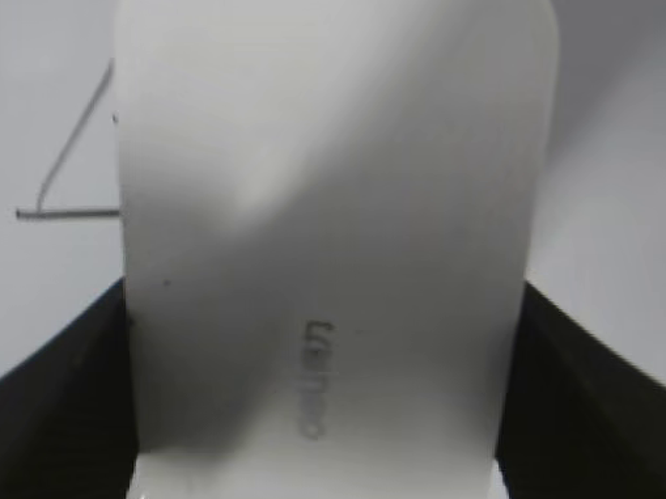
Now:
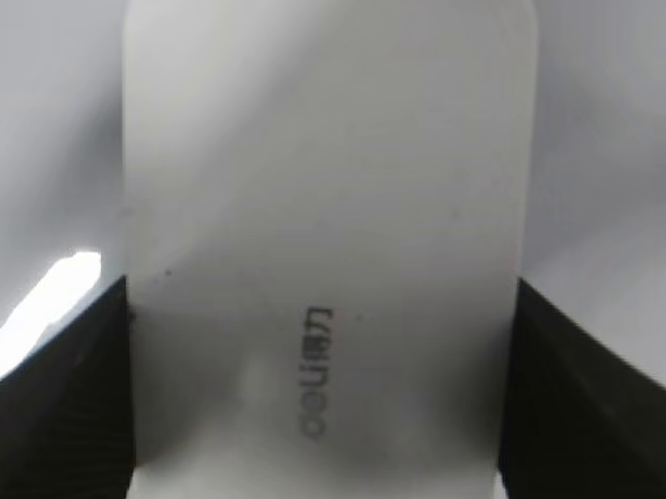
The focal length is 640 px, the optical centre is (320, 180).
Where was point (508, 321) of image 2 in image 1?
on the gripper
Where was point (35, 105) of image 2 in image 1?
[84, 55]
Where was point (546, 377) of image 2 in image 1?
on the gripper
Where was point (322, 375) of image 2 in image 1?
moved
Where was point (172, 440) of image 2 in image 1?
moved
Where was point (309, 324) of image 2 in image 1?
moved
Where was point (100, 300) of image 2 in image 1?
on the gripper
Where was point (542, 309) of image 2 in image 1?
on the gripper
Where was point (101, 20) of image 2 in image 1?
out of view
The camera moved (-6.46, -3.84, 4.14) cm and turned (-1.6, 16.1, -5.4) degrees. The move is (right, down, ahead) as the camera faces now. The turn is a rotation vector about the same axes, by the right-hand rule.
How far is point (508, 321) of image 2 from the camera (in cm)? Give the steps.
Match in image 1: it moves with the camera, so can't triangulate
Estimated depth: about 10.0 cm
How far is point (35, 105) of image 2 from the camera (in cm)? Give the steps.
Match in image 1: (84, 55)
Lens distortion: small
Without the rotation = (84, 55) rotated by (1.6, -16.1, 5.4) degrees = (-136, -20)
Shift in x = -136 - 35 = -171 px
Pixels from centre = -136 - 320 = -456 px
Depth = (focal length * move right - pixels from centre * move ahead) / shift = (640 * (-6.46) - (-456) * 4.14) / (-171) = (-4134.4 - (-1887.84)) / (-171) = -2246.56 / (-171) = 13.1 cm
